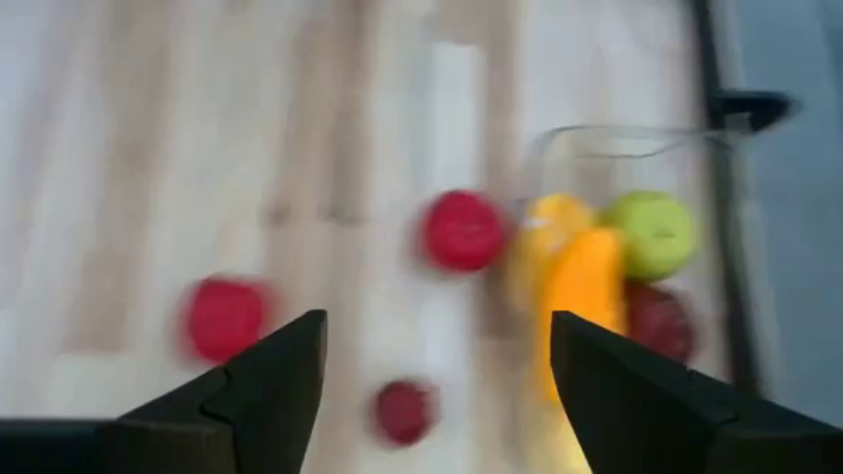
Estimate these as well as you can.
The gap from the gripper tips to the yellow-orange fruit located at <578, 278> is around 0.187 meters.
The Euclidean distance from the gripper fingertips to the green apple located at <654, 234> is 0.289 meters.
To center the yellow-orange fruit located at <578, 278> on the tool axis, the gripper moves 0.097 meters right and 0.054 meters down.
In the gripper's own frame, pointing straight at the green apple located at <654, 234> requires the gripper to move down.
